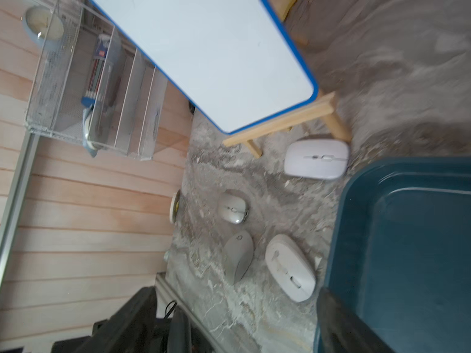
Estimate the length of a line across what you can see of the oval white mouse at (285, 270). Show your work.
Real span ≈ 6.3 cm
Edges: (275, 279), (305, 256)
Span in pixels = √((305 - 275)² + (279 - 256)²) = 38 px
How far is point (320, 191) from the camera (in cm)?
32.8
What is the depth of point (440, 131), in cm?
22.7
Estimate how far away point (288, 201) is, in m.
0.374
